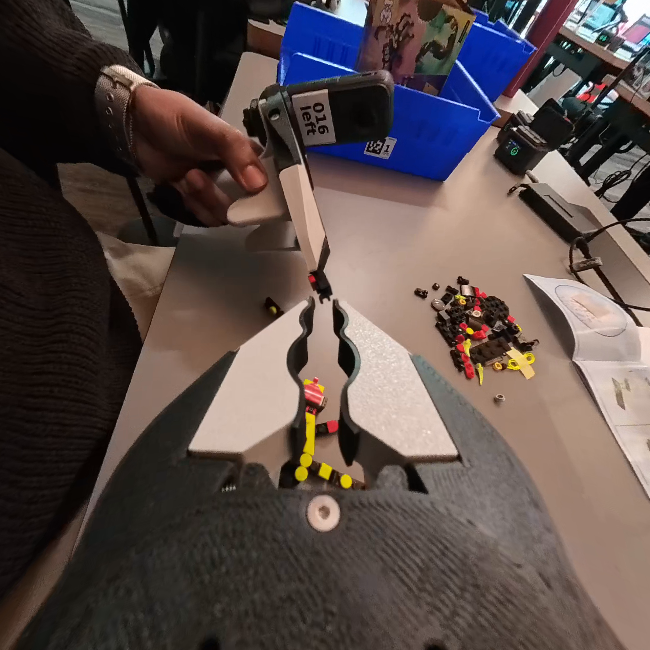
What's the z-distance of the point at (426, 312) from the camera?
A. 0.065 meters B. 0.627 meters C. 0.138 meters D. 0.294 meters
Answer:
D
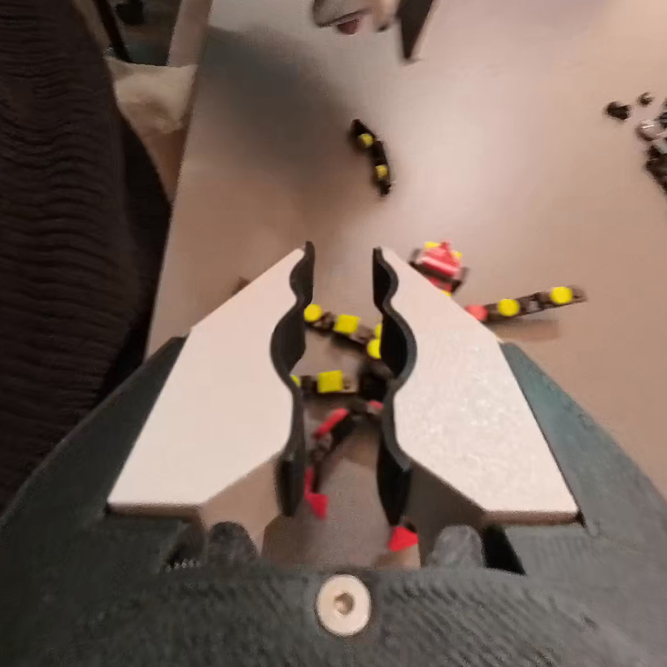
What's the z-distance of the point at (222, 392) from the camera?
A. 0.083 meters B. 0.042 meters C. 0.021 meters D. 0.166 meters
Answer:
A
